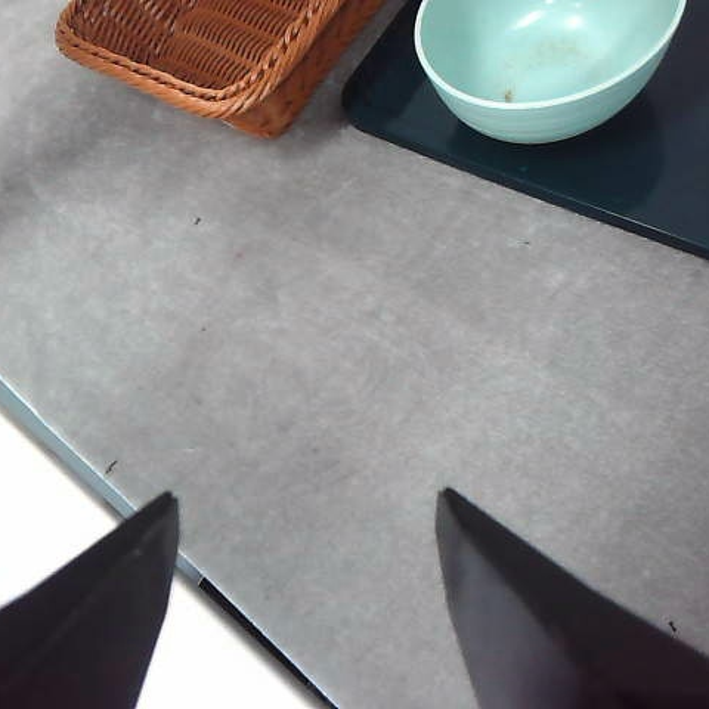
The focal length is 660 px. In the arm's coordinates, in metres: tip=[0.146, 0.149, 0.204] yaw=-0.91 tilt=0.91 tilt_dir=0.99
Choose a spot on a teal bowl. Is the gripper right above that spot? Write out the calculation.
Teal bowl: pixel (526, 70)
Where the gripper would land: (474, 616)
Offset right in the picture ≈ 0.060 m
Offset up in the picture ≈ 0.276 m
Picture right, in the arm's axes = (cos(yaw), sin(yaw)) = (cos(-0.91), sin(-0.91)) = (0.614, -0.790)
Picture up, in the arm's axes = (-sin(yaw), cos(yaw)) = (0.790, 0.614)
Move = offset right × picture right + offset up × picture up = 0.060 × (0.614, -0.790) + 0.276 × (0.790, 0.614) = (0.255, 0.122) m
Goal = tip + move = (0.146, 0.149) + (0.255, 0.122) = (0.401, 0.271) m
Length of the move = √(0.255² + 0.122²) = 0.283 m
Lined up (within 0.02 m)? 0.283 ≥ 0.02, so no
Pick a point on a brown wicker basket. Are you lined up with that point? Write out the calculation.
Brown wicker basket: pixel (257, 70)
Where the gripper would land: (474, 616)
Offset right in the picture ≈ -0.072 m
Offset up in the picture ≈ 0.264 m
Picture right, in the arm's axes = (cos(yaw), sin(yaw)) = (cos(-0.91), sin(-0.91)) = (0.614, -0.790)
Picture up, in the arm's axes = (-sin(yaw), cos(yaw)) = (0.790, 0.614)
Move = offset right × picture right + offset up × picture up = -0.072 × (0.614, -0.790) + 0.264 × (0.790, 0.614) = (0.164, 0.219) m
Goal = tip + move = (0.146, 0.149) + (0.164, 0.219) = (0.310, 0.368) m
Length of the move = √(0.164² + 0.219²) = 0.274 m
Lined up (within 0.02 m)? 0.274 ≥ 0.02, so no
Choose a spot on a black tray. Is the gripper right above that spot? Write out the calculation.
Black tray: pixel (671, 170)
Where the gripper would land: (474, 616)
Offset right in the picture ≈ 0.114 m
Offset up in the picture ≈ 0.194 m
Picture right, in the arm's axes = (cos(yaw), sin(yaw)) = (cos(-0.91), sin(-0.91)) = (0.614, -0.790)
Picture up, in the arm's axes = (-sin(yaw), cos(yaw)) = (0.790, 0.614)
Move = offset right × picture right + offset up × picture up = 0.114 × (0.614, -0.790) + 0.194 × (0.790, 0.614) = (0.223, 0.029) m
Goal = tip + move = (0.146, 0.149) + (0.223, 0.029) = (0.369, 0.178) m
Length of the move = √(0.223² + 0.029²) = 0.225 m
Lined up (within 0.02 m)? 0.225 ≥ 0.02, so no
